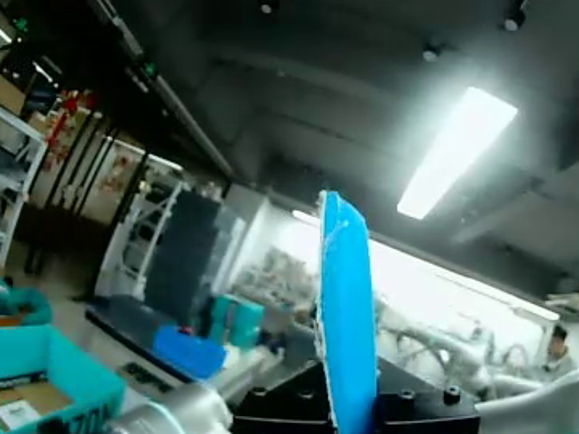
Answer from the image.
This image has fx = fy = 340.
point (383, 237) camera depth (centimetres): 442.0
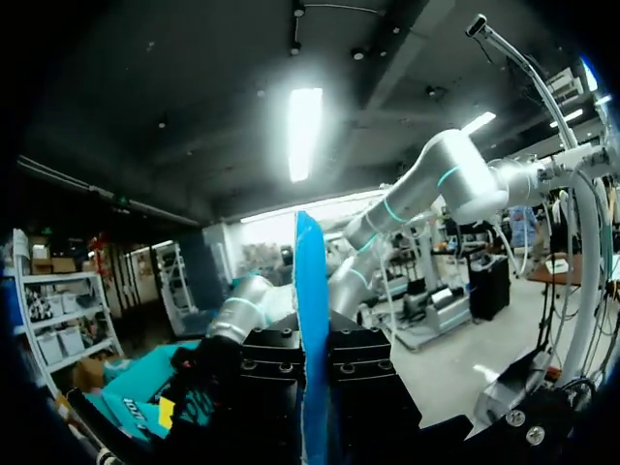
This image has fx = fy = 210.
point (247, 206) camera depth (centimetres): 465.2
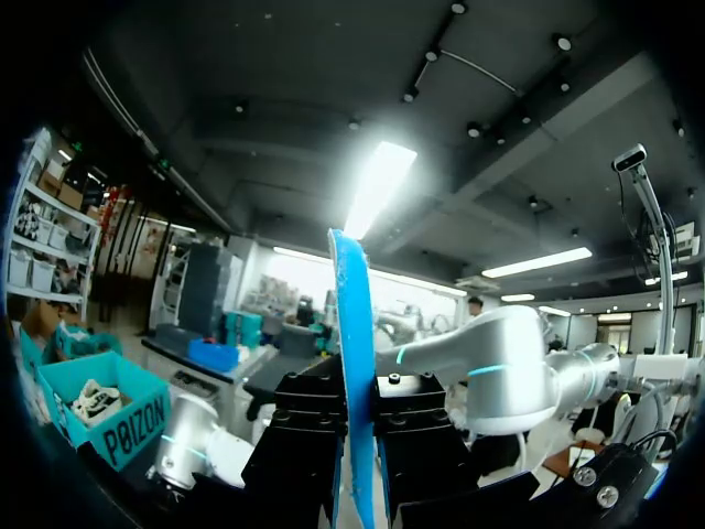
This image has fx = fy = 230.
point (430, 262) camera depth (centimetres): 473.2
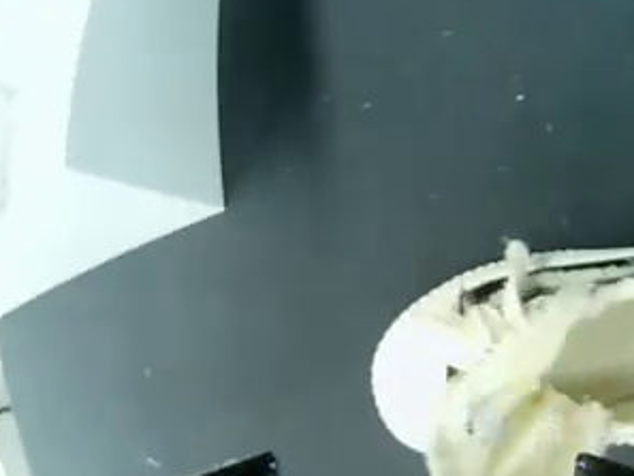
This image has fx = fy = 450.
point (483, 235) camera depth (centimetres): 24.7
